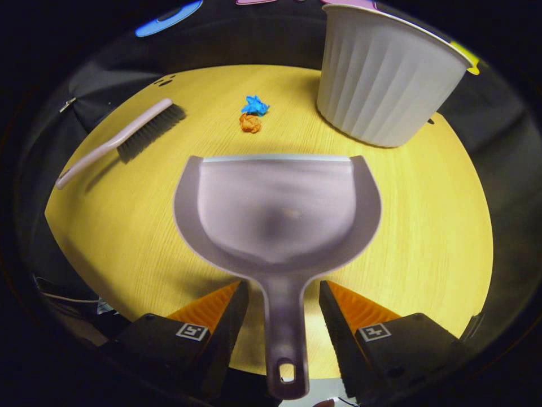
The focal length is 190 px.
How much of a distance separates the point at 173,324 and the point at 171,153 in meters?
0.247

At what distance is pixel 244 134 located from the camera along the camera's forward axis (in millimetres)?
241

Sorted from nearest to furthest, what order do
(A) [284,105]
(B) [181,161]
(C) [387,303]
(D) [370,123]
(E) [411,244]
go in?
(C) [387,303]
(E) [411,244]
(D) [370,123]
(B) [181,161]
(A) [284,105]

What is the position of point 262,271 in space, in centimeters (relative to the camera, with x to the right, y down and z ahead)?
(-0.8, 6.6, 14.6)

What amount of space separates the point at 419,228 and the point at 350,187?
11.5cm

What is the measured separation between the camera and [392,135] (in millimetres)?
193

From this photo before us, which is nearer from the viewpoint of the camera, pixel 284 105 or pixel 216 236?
pixel 216 236

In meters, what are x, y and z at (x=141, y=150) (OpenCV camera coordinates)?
(-0.222, -0.103, 0.238)

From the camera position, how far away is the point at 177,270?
158mm

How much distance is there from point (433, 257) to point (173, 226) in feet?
1.045

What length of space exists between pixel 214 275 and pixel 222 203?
8.2 cm

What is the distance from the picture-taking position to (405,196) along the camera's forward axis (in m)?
0.190

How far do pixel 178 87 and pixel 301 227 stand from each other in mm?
553

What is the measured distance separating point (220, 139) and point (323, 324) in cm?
28.5

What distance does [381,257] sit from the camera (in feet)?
0.519

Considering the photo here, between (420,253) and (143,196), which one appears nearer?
(420,253)

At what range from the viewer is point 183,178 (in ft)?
0.552

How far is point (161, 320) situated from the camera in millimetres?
65

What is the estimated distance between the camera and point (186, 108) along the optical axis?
292 millimetres

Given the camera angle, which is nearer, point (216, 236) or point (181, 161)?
point (216, 236)

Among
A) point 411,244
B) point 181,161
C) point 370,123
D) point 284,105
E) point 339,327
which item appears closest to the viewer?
point 339,327

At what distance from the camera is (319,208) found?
176 millimetres

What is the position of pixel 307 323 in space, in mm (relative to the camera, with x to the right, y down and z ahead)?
(32, 129, 133)
